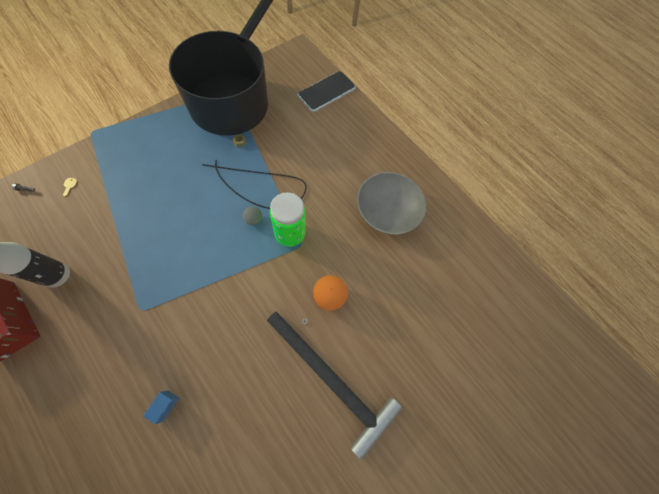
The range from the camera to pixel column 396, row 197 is 740mm.
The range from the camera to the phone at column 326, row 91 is 829mm.
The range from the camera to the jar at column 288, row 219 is 566mm.
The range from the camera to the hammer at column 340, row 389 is 570mm.
